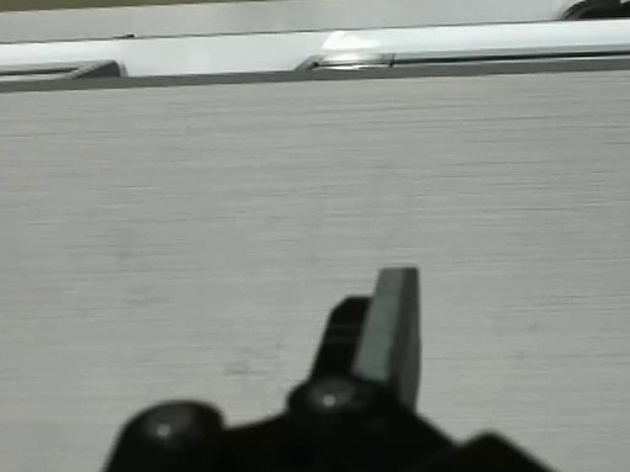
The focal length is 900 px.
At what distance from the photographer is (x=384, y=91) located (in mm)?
519

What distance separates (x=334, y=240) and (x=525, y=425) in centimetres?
17.1

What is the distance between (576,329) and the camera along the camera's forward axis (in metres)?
0.545

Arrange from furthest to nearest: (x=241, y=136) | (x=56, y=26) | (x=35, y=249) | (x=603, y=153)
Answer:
(x=56, y=26)
(x=35, y=249)
(x=241, y=136)
(x=603, y=153)

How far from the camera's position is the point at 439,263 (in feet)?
1.797

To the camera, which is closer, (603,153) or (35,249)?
(603,153)

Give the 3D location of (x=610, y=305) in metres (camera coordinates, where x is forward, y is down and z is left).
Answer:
(0.535, 0.043, -0.180)

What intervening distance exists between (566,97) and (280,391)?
25.8cm

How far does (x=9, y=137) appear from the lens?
56.8cm

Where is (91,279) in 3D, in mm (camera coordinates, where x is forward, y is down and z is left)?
(592, 26, 132)

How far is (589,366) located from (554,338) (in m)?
0.030

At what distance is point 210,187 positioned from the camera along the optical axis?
0.559 m

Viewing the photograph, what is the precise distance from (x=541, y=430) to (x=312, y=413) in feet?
1.606

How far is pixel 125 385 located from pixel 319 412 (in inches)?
20.34

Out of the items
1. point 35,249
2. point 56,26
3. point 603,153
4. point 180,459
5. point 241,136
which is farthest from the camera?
point 56,26

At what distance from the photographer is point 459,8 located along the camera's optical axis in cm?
136.2

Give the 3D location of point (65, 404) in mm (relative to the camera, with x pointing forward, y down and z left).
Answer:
(622, 107, 154)

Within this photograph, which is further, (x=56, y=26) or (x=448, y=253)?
(x=56, y=26)

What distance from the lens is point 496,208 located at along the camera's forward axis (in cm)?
53.0

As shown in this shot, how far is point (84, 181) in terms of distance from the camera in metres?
0.570

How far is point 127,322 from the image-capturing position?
0.598 meters

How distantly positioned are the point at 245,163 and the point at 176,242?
67 mm

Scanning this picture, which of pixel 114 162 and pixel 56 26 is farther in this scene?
pixel 56 26
